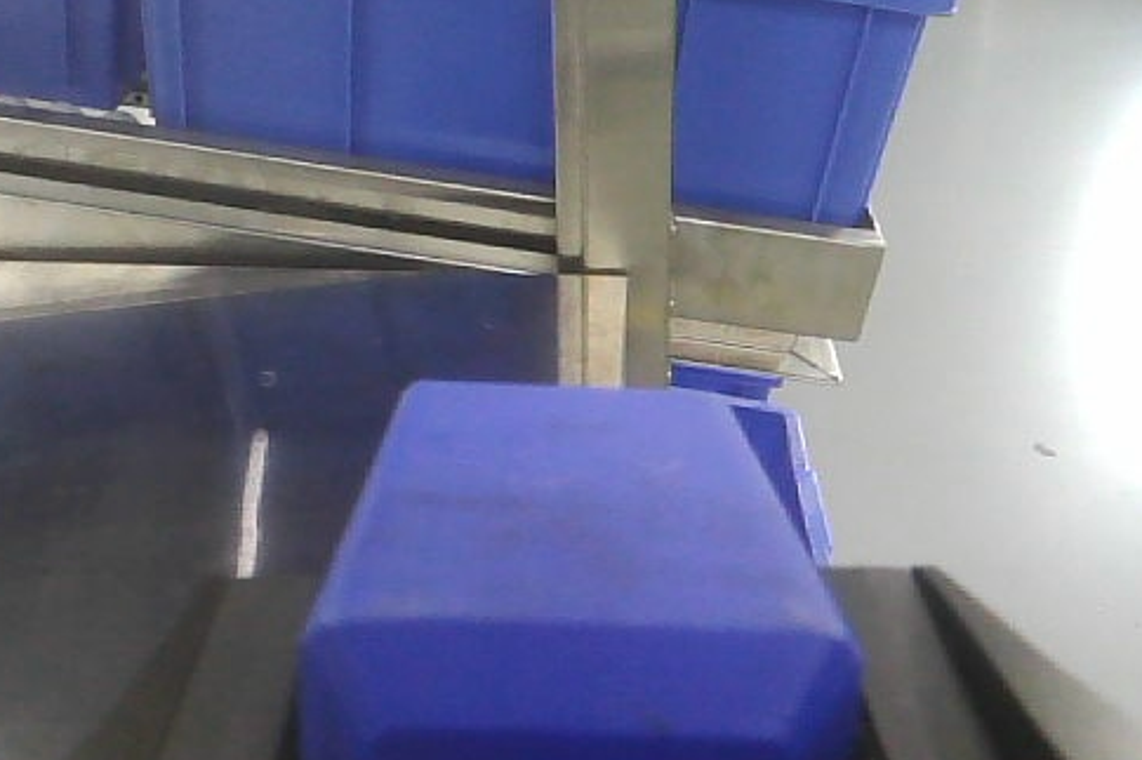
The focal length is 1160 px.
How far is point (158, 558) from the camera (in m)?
0.448
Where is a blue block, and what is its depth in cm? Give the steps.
Pixel: (578, 643)
Endpoints: (302, 658), (858, 661)
Span in pixels = √((858 - 302)² + (661 - 658)²) = 556 px
Physical span ≈ 3.9 cm
Distance from the camera = focal length · physical span / span in pixels = 1160 · 3.9 / 556 = 8.1 cm
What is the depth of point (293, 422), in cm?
53.3
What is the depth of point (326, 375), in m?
0.571
